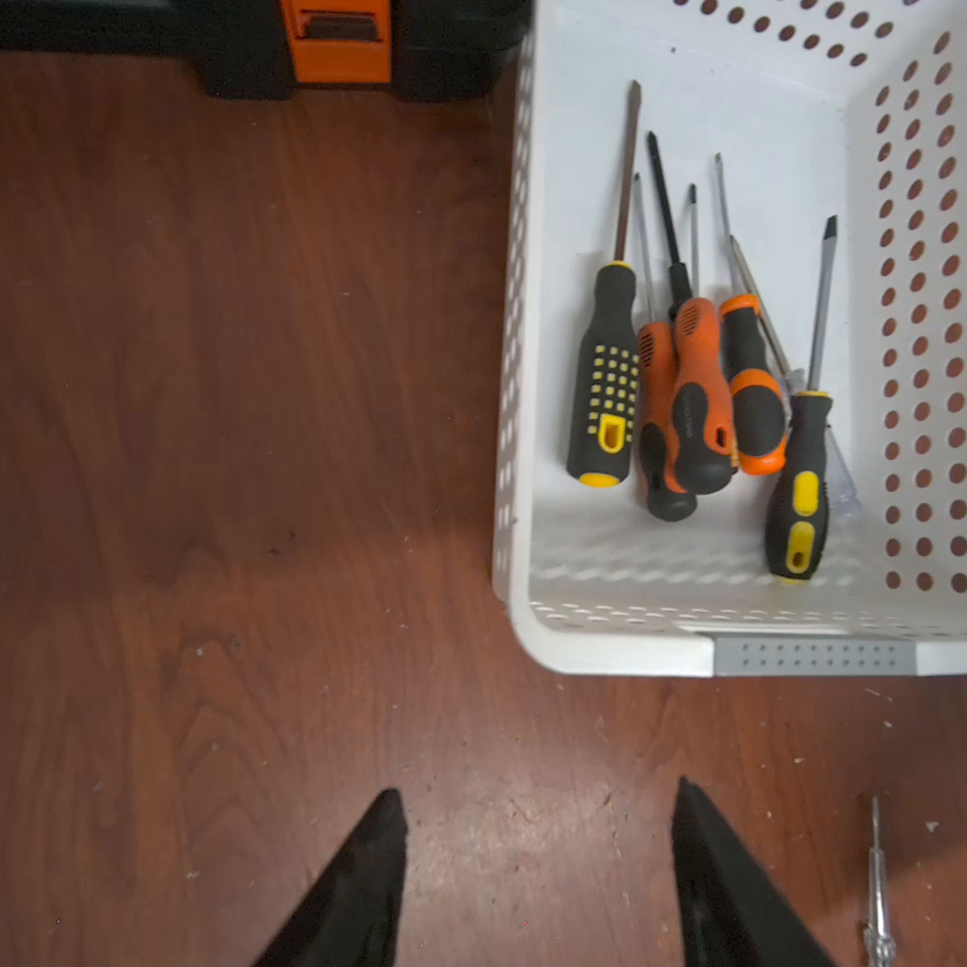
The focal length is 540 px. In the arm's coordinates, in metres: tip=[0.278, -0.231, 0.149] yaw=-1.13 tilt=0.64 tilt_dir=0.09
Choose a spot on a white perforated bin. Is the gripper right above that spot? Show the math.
White perforated bin: pixel (859, 109)
Where the gripper would land: (455, 671)
Error right in the picture ≈ 0.215 m
Error up in the picture ≈ 0.278 m
Picture right, in the arm's axes = (cos(yaw), sin(yaw)) = (cos(-1.13), sin(-1.13)) = (0.427, -0.904)
Picture up, in the arm's axes = (-sin(yaw), cos(yaw)) = (0.904, 0.427)
Move = error right · picture right + error up · picture up = 0.215 · (0.427, -0.904) + 0.278 · (0.904, 0.427) = (0.343, -0.076) m
New position = tip + move = (0.278, -0.231) + (0.343, -0.076) = (0.621, -0.307) m
Length of the move = √(0.343² + (-0.076)²) = 0.351 m
Lined up (within 0.02 m)? 0.351 ≥ 0.02, so no
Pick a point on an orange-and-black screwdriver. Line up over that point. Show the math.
Orange-and-black screwdriver: pixel (752, 384)
Where the gripper would land: (455, 671)
Error right in the picture ≈ 0.130 m
Error up in the picture ≈ 0.119 m
Picture right, in the arm's axes = (cos(yaw), sin(yaw)) = (cos(-1.13), sin(-1.13)) = (0.427, -0.904)
Picture up, in the arm's axes = (-sin(yaw), cos(yaw)) = (0.904, 0.427)
Move = error right · picture right + error up · picture up = 0.130 · (0.427, -0.904) + 0.119 · (0.904, 0.427) = (0.163, -0.067) m
New position = tip + move = (0.278, -0.231) + (0.163, -0.067) = (0.441, -0.298) m
Length of the move = √(0.163² + (-0.067)²) = 0.176 m
Lined up before moving (within 0.02 m)? 0.176 ≥ 0.02, so no
